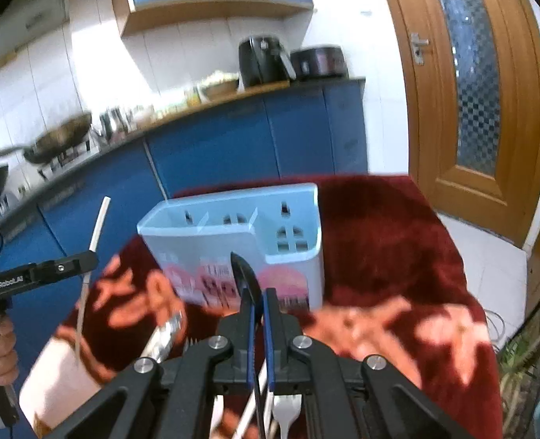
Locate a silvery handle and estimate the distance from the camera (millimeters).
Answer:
(166, 337), 224 millimeters

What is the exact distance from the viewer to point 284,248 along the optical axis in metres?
0.274

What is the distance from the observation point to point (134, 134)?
1.881ft

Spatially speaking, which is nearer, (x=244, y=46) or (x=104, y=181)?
(x=104, y=181)

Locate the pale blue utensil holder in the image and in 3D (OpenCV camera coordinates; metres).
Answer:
(240, 236), at (-0.024, 0.014, 0.197)

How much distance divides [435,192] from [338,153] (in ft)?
2.112

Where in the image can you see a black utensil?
(245, 272)

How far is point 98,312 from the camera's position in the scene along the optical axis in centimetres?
27.7

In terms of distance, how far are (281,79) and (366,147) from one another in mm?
714

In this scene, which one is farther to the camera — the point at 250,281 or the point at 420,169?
the point at 420,169

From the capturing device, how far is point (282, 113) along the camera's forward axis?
918 mm

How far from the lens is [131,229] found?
0.661 metres

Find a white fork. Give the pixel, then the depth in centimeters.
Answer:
(286, 410), 14.5 centimeters

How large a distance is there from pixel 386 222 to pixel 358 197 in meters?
0.091

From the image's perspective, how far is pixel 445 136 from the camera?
0.993 metres

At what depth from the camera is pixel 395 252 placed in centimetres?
26.9

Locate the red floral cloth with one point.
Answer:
[393, 236]

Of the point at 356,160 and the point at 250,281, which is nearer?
the point at 250,281

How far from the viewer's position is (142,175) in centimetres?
64.3

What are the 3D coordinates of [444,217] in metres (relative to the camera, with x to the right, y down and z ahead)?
(1.048, -0.027, 1.170)

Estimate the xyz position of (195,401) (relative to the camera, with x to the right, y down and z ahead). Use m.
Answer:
(-0.018, 0.046, 0.046)

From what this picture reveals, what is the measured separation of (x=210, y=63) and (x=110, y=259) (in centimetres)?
112.5
